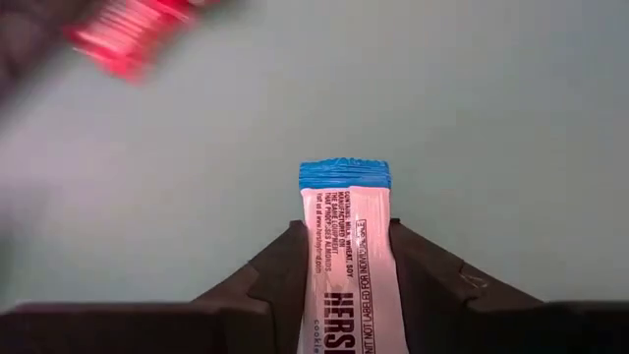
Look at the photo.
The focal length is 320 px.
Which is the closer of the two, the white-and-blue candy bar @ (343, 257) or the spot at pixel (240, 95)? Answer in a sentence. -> Between the spot at pixel (240, 95) and the white-and-blue candy bar @ (343, 257), the nearer to the camera turns out to be the white-and-blue candy bar @ (343, 257).
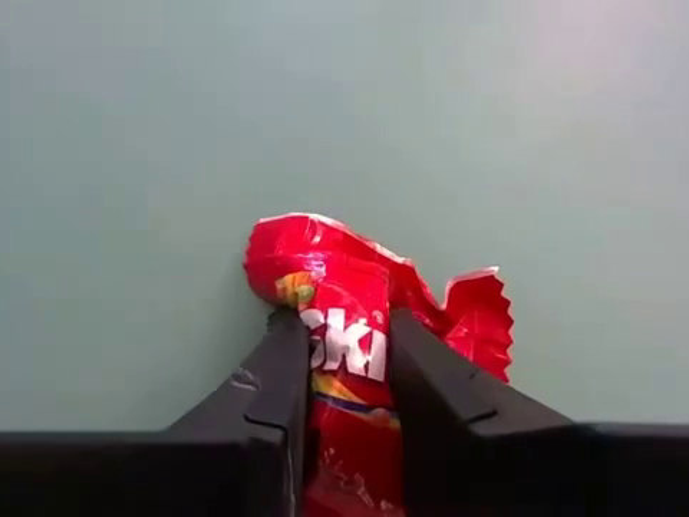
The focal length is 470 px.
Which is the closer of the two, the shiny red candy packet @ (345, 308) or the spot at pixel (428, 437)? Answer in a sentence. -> Between the spot at pixel (428, 437) and the shiny red candy packet @ (345, 308), the nearer to the camera turns out to be the spot at pixel (428, 437).
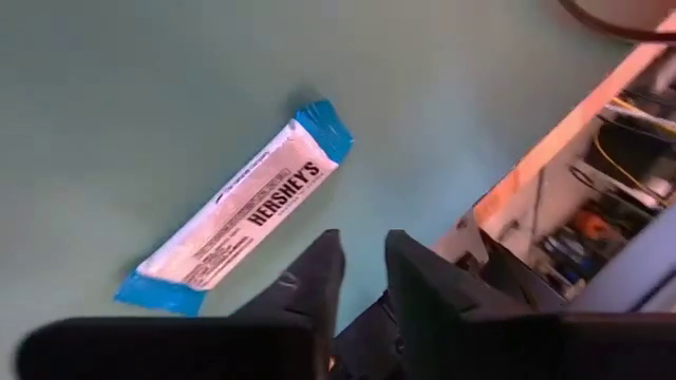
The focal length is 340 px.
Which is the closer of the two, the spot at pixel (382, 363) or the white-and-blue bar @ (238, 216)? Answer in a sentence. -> Between the white-and-blue bar @ (238, 216) and the spot at pixel (382, 363), the nearer to the camera turns out to be the white-and-blue bar @ (238, 216).
